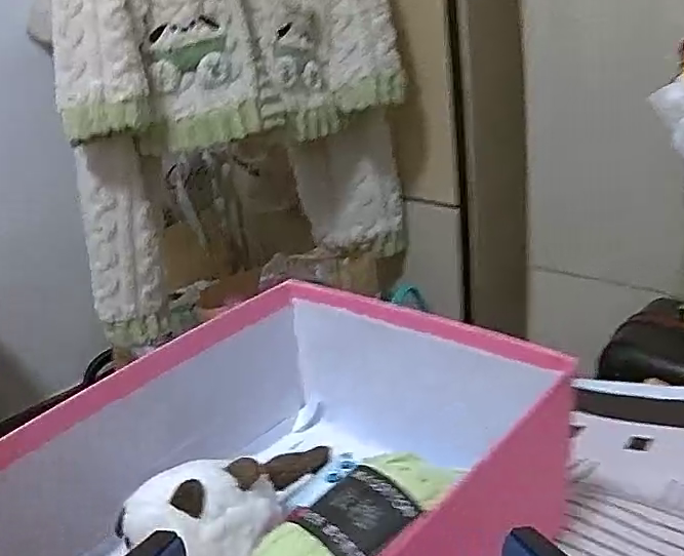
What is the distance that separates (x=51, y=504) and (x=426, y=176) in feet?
3.655

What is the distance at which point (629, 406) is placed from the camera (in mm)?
543

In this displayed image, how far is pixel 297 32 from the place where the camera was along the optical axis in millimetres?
1198

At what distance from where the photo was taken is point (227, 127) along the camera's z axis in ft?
3.655

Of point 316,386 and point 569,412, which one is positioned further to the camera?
point 316,386

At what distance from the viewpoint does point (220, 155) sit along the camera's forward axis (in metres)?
1.649

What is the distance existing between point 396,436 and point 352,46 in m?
0.871

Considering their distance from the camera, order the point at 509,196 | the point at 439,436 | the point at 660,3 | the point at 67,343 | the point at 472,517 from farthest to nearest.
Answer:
the point at 67,343
the point at 509,196
the point at 660,3
the point at 439,436
the point at 472,517

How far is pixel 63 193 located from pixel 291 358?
1.335 meters

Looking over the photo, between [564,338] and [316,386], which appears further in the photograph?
[564,338]

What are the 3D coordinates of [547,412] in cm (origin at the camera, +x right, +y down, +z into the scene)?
(9.8, 6.3, 35.1)

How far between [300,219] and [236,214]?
8.70 inches

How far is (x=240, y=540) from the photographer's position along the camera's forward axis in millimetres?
363

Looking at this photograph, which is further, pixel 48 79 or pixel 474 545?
pixel 48 79

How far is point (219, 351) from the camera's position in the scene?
465 mm

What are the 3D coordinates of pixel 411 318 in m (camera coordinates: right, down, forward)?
(0.040, 0.023, 0.436)

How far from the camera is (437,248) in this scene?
144.6 centimetres

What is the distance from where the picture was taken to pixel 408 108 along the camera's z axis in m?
1.373

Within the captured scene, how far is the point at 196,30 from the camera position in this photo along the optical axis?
1062mm

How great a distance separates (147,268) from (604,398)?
31.91 inches

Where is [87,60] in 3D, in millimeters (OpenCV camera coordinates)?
(-349, -310, 995)

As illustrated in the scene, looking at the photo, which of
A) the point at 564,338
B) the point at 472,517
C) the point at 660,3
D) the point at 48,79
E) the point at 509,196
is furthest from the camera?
the point at 48,79

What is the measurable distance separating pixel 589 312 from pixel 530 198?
0.198 m
